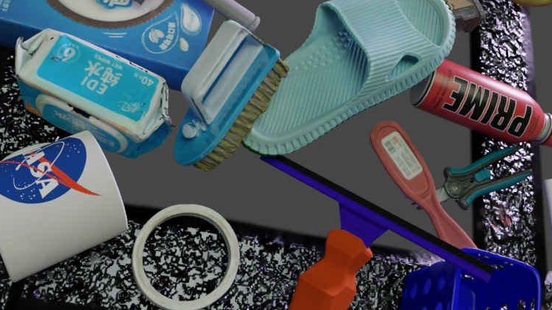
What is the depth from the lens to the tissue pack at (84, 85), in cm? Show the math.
Opposite edges: (14, 57), (170, 130)
Real size across the line of sight: about 15.2 cm
Size in pixels = sqrt((170 - 14)^2 + (130 - 57)^2) = 172 px
Focal length: about 670 px
Depth = focal length * real size / size in pixels = 670 * 15.2 / 172 = 59.2 cm
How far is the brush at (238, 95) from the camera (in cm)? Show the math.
Opposite edges: (263, 42), (177, 162)
Real size across the line of sight: about 13.6 cm
Size in pixels = sqrt((263 - 177)^2 + (162 - 42)^2) = 148 px
Depth = focal length * real size / size in pixels = 670 * 13.6 / 148 = 61.6 cm
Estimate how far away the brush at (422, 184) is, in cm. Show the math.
Opposite edges: (377, 123), (460, 248)
Real size across the line of sight: about 15.4 cm
Size in pixels = sqrt((460 - 377)^2 + (248 - 123)^2) = 150 px
Depth = focal length * real size / size in pixels = 670 * 15.4 / 150 = 68.8 cm
